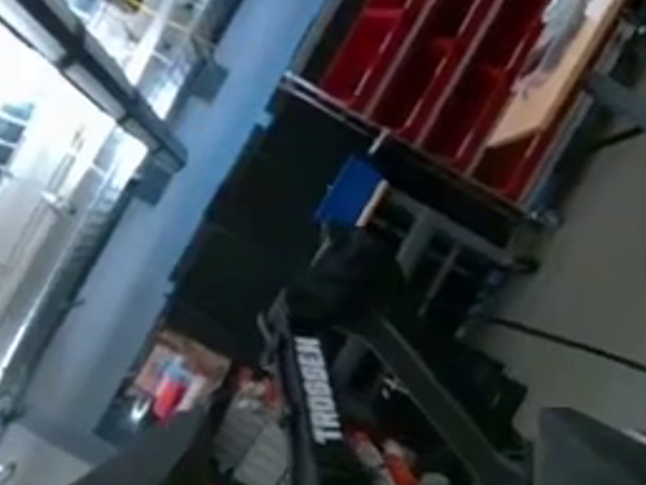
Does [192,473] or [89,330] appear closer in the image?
[192,473]

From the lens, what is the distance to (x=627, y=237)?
3.446 m

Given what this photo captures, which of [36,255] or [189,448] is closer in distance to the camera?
[189,448]

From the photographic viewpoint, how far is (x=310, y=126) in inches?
178.54

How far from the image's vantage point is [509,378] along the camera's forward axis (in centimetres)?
371.1

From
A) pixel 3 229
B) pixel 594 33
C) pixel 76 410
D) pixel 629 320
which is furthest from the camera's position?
pixel 76 410

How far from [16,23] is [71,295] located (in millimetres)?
2473

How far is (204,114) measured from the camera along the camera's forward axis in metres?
4.740

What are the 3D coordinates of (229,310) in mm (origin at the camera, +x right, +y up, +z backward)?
(-524, -382, -4490)

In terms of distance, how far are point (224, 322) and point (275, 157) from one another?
3.151 ft

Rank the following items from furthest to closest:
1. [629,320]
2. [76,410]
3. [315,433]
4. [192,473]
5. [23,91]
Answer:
[76,410]
[23,91]
[629,320]
[315,433]
[192,473]

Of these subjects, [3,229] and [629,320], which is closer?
[629,320]

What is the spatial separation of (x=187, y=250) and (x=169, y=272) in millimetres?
175

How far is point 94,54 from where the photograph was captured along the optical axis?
3.189 m

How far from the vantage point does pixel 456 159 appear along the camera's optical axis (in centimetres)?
432.2

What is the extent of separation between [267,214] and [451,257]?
1.030 meters

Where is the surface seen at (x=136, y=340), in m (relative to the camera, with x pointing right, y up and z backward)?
(-1.089, -0.574, -4.659)

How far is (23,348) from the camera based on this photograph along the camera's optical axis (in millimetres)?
4605

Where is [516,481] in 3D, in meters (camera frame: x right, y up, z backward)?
(0.146, -0.182, -0.609)

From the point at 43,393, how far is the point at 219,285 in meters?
1.262

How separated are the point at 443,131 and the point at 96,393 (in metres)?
2.468

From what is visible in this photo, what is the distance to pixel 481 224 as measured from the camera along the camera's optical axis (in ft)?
14.644

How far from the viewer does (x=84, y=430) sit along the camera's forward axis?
4.646 metres
